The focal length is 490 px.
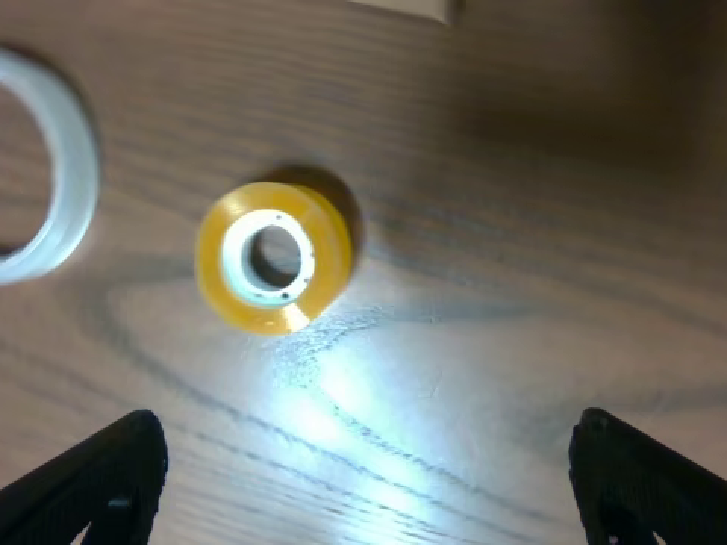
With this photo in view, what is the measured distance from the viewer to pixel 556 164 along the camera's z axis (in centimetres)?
17.0

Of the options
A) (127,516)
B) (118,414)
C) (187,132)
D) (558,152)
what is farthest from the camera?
(118,414)

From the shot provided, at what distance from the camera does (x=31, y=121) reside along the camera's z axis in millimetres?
203

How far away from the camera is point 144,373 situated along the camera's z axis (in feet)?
0.689

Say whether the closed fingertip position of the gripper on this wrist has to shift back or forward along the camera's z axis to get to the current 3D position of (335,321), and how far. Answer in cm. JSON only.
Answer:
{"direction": "forward", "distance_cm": 9.7}

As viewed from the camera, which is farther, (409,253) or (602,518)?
(409,253)

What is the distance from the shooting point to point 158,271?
7.97 inches

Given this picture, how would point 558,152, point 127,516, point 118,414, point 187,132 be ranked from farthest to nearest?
point 118,414 → point 187,132 → point 558,152 → point 127,516

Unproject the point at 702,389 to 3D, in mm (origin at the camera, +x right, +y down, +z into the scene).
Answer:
(120, 41, 172)

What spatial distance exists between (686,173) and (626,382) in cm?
7.5

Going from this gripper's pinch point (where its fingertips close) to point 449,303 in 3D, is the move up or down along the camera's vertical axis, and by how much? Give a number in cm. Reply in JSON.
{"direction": "up", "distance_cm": 2.3}

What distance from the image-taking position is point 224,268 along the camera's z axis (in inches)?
7.22

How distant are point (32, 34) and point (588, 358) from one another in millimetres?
252

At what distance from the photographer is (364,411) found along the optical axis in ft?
0.641

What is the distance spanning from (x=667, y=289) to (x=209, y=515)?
205 mm

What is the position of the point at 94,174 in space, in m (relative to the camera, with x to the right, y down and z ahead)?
(-0.110, -0.040, 0.201)

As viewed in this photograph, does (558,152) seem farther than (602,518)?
Yes

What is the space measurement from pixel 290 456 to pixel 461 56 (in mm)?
168

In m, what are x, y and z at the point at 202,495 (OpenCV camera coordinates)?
(-0.070, 0.097, 0.214)

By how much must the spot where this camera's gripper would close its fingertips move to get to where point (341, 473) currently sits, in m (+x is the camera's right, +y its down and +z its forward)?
(-0.009, 0.048, 0.106)

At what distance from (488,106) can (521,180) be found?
0.029 meters

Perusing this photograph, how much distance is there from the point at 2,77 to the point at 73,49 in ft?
0.098

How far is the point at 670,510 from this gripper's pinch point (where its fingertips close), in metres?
0.051

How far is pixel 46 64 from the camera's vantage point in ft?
0.651

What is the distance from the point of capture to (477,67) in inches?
6.72

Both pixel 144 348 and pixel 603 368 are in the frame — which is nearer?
pixel 603 368

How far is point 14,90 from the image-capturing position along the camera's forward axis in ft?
0.661
